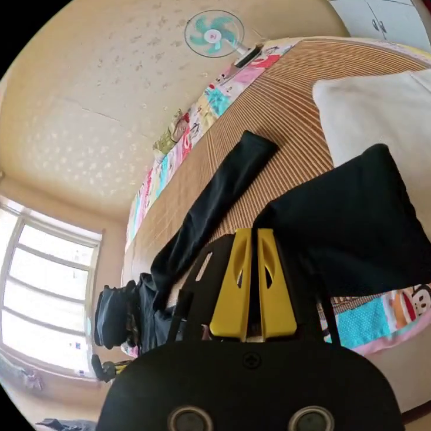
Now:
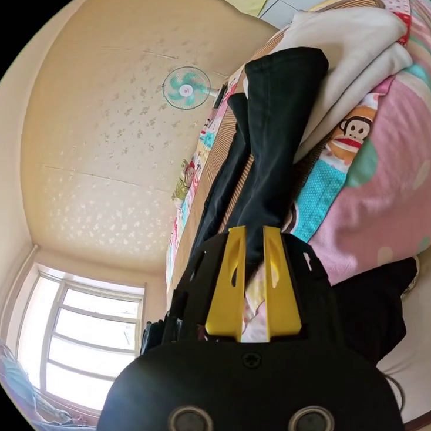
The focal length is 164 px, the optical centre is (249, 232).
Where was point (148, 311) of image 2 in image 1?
[103, 260]
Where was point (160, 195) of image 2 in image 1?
[140, 139]
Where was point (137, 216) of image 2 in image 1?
[110, 157]
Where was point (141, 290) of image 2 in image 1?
[99, 236]
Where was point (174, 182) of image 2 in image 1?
[160, 130]
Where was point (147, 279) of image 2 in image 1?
[106, 225]
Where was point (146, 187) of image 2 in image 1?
[128, 127]
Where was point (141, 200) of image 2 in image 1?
[118, 140]
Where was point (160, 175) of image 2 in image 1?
[146, 118]
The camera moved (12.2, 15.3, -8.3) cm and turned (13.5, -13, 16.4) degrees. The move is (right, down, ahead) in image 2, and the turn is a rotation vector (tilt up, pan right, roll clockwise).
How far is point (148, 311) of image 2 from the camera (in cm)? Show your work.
In image 1: (103, 260)
Lens distortion: too large to triangulate
Depth by eye ≈ 183.9 cm
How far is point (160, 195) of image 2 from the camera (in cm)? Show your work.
In image 1: (140, 139)
Lens distortion: too large to triangulate
Depth by eye ≈ 172.4 cm
